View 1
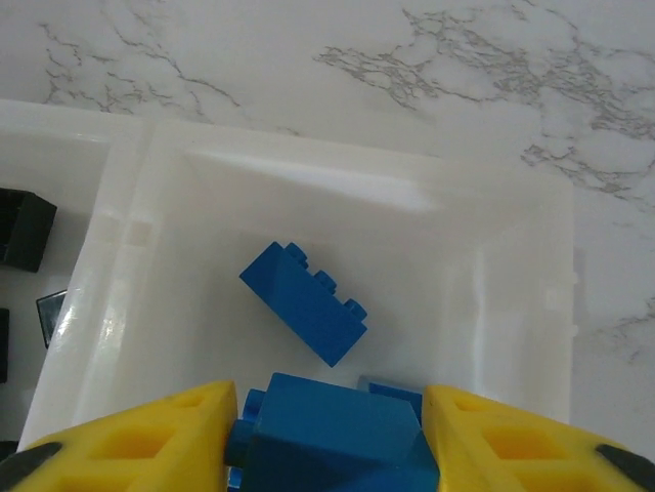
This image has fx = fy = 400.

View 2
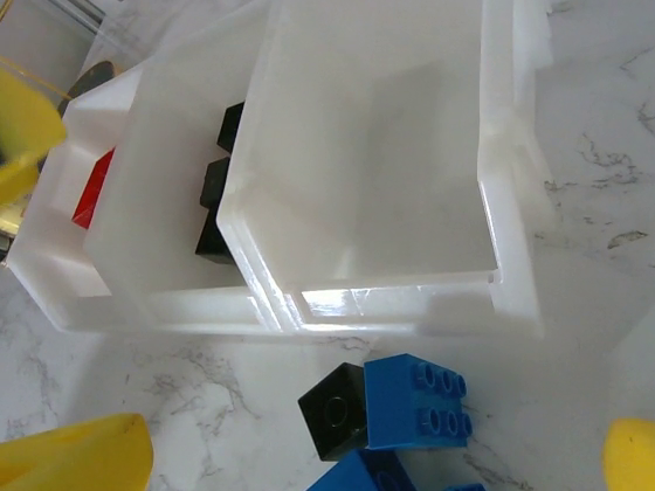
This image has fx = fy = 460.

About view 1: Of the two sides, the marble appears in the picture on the right.
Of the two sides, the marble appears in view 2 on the right.
